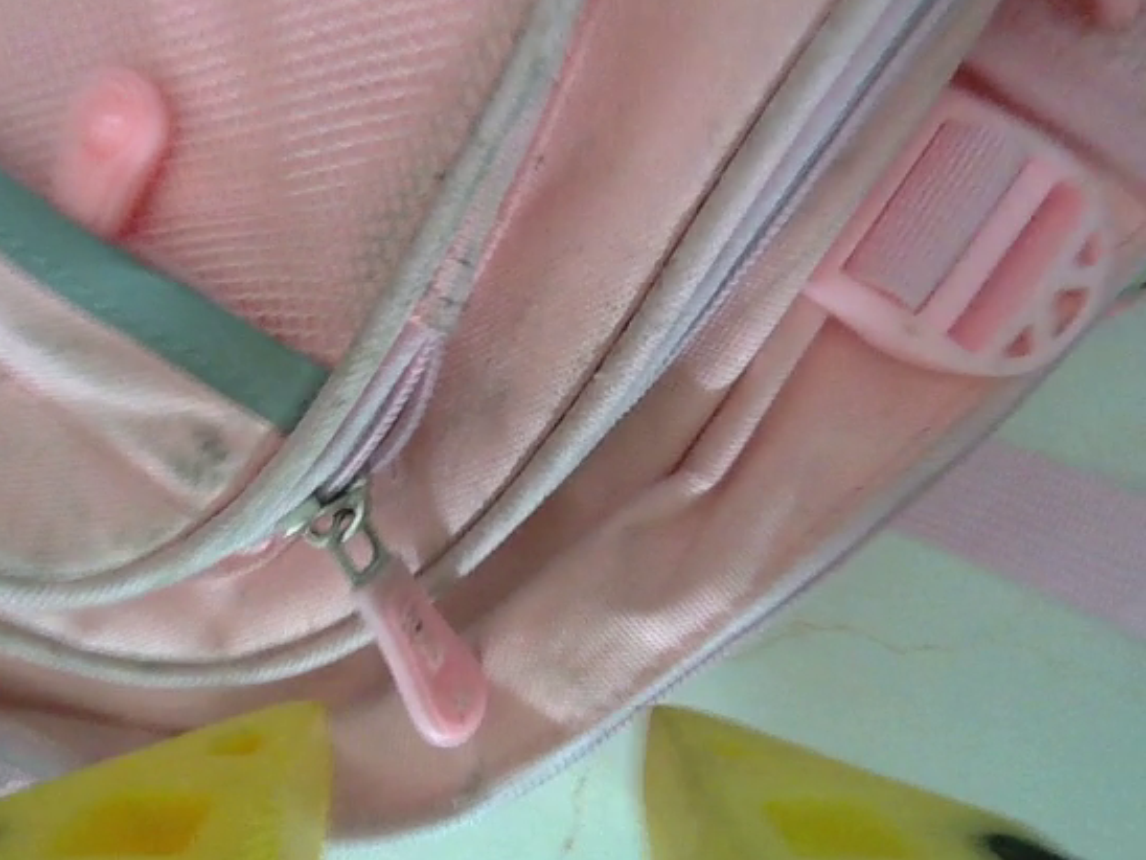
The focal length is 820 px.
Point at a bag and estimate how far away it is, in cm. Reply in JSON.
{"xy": [285, 298], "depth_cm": 10.8}
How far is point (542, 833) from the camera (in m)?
0.199
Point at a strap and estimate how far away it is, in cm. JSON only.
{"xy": [1029, 517], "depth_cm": 16.9}
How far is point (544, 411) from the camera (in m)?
0.111
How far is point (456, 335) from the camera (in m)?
0.113
